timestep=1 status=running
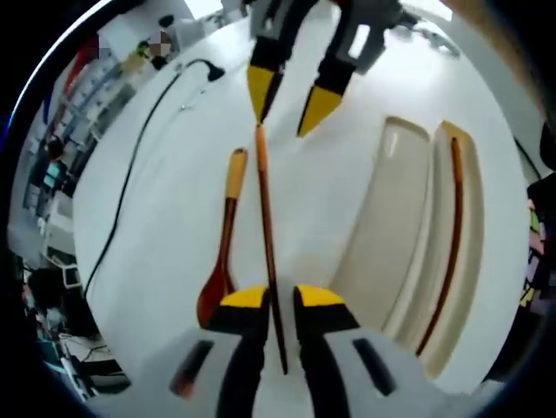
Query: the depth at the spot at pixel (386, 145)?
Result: About 145 mm.
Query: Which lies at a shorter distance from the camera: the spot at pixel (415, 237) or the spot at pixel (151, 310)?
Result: Pretty sure it's the spot at pixel (415, 237).
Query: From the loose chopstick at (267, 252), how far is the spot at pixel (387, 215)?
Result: Close to 98 mm.
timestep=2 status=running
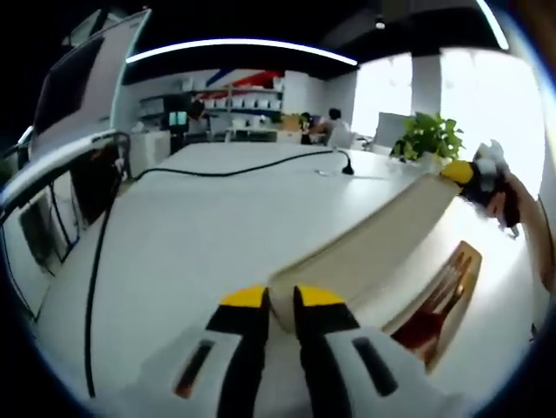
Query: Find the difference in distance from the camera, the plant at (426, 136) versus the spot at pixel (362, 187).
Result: 277 mm, approximately.
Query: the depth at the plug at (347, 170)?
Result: Somewhere near 468 mm.
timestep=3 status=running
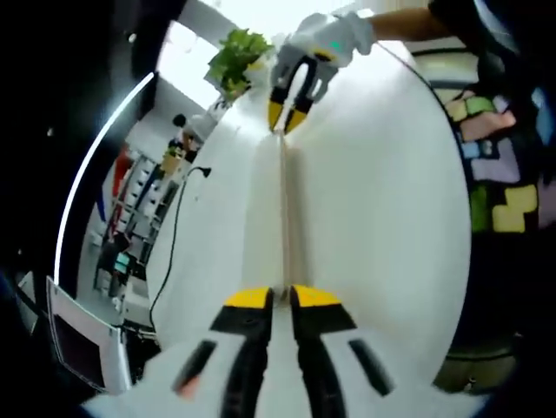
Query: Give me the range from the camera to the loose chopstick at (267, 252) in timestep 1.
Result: The depth is 134 mm.
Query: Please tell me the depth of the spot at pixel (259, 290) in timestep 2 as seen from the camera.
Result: 102 mm.
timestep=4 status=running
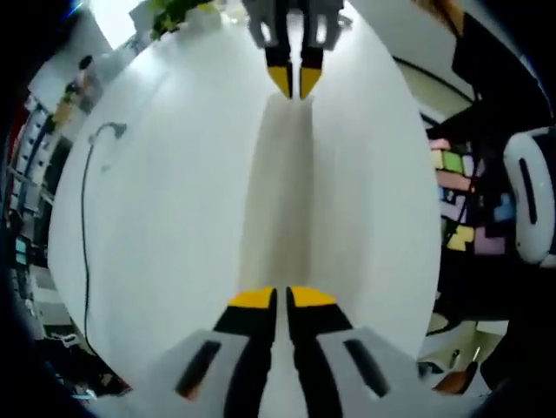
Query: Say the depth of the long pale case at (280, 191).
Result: 193 mm or so.
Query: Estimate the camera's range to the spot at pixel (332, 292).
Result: Maybe 160 mm.
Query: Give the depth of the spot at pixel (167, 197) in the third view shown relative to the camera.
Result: Roughly 3358 mm.
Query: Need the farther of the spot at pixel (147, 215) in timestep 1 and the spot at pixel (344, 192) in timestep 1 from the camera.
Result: The spot at pixel (147, 215) in timestep 1 is the farther one.
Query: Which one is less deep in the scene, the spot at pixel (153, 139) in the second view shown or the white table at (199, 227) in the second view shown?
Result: The white table at (199, 227) in the second view shown is the nearer one.
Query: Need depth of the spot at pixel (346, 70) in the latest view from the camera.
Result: That's 250 mm.
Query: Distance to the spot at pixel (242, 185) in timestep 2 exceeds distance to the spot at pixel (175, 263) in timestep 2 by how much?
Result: My estimate is 192 mm.
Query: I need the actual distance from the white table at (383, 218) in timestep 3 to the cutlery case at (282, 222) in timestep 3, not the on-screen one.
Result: roughly 87 mm
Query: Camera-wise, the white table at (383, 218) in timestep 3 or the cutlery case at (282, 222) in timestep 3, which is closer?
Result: The white table is closer.
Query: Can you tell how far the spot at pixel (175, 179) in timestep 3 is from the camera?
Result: The depth is 2494 mm.
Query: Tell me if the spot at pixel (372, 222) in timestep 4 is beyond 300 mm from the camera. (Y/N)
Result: N.
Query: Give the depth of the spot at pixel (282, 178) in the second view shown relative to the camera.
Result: Depth: 380 mm.
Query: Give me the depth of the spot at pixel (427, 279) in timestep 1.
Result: It's 99 mm away.
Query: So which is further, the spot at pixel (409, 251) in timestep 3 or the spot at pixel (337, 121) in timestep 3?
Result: The spot at pixel (337, 121) in timestep 3 is further away.
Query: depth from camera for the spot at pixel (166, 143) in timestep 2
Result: Close to 2883 mm.
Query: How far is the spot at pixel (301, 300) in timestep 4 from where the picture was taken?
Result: I'd estimate 84 mm.
